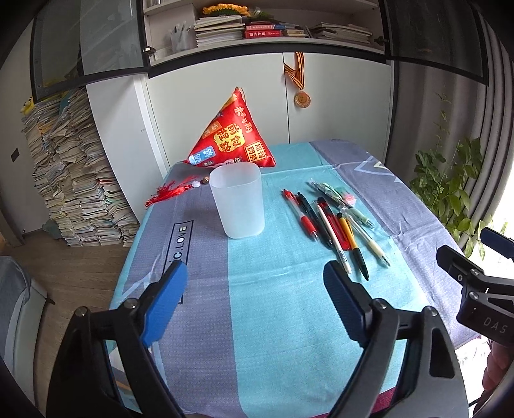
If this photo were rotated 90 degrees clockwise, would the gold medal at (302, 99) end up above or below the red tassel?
below

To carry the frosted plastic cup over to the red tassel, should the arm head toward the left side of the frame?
yes

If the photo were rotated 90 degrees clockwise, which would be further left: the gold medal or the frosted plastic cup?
the frosted plastic cup

